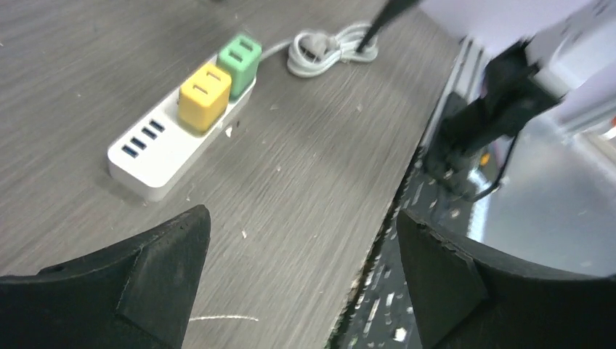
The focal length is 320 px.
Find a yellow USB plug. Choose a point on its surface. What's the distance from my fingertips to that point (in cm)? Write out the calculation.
Where the fingertips would meet: pixel (302, 214), depth ≈ 14.9 cm
Yellow USB plug: pixel (206, 87), depth ≈ 23.7 cm
Forward = object depth - fingertip depth = 23.7 - 14.9 = 8.8 cm
Right of the fingertips ≈ -7.4 cm
Down from the fingertips ≈ -8.5 cm
Total distance = sqrt(forward^2 + right^2 + down^2) = sqrt(8.8^2 + (-7.4)^2 + (-8.5)^2) = 14.3 cm
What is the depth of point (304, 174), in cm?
33.8
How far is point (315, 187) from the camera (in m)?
0.336
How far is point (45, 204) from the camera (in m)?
0.228
